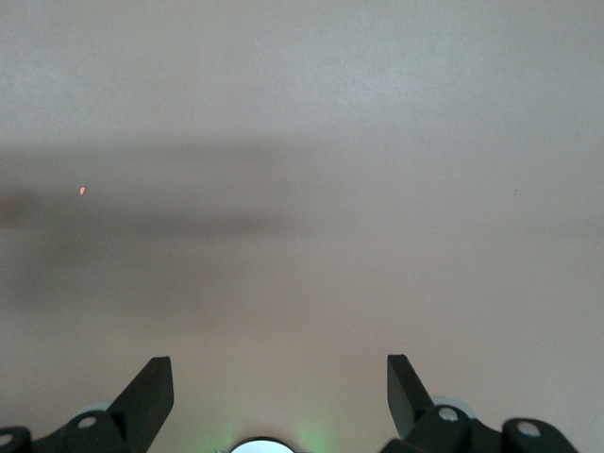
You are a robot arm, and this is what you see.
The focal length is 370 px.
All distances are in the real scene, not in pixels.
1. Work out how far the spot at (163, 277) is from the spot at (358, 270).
Somewhere around 12.5 inches.
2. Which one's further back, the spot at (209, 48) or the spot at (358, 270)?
The spot at (358, 270) sits farther back.
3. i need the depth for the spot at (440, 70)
Around 19.6 inches.
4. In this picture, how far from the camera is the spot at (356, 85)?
19.9 inches or so.
